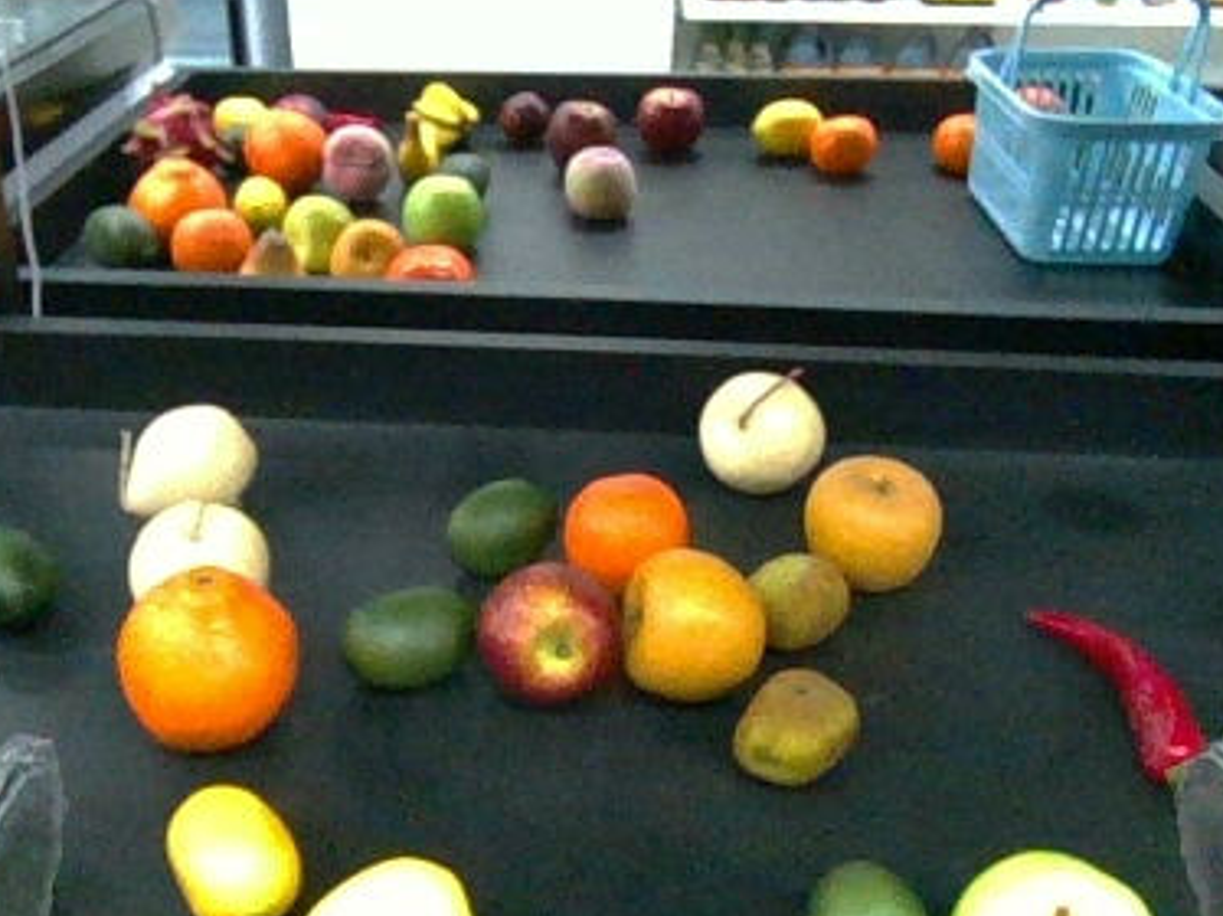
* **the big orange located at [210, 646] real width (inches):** 3.8
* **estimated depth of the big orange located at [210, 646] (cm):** 69.7
